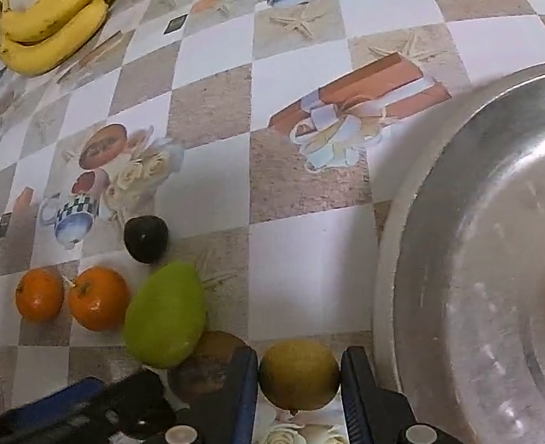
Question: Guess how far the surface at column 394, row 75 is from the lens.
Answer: The depth is 220 millimetres.

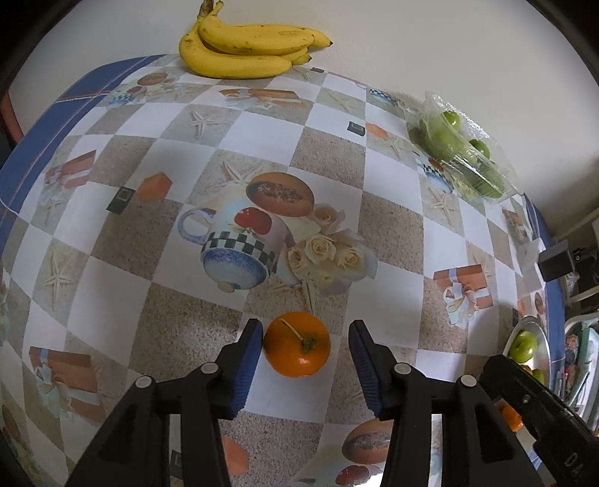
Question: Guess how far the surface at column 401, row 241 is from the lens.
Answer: The depth is 181 millimetres.

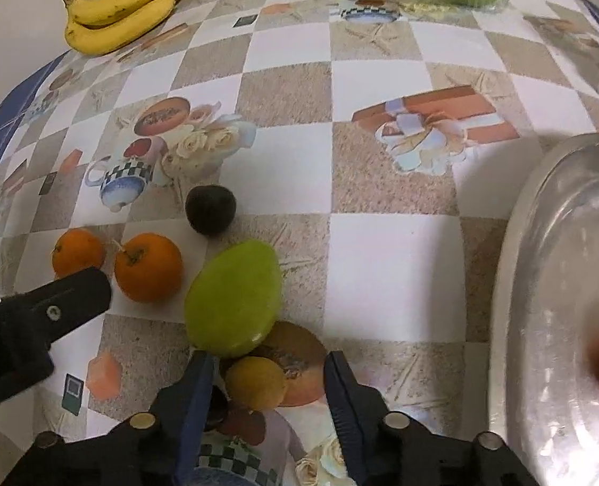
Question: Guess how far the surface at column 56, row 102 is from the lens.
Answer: The depth is 305 millimetres.

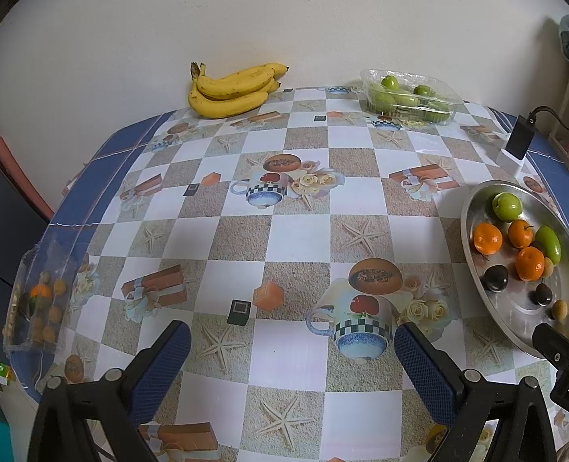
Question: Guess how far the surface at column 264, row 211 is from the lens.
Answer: The depth is 288 millimetres.

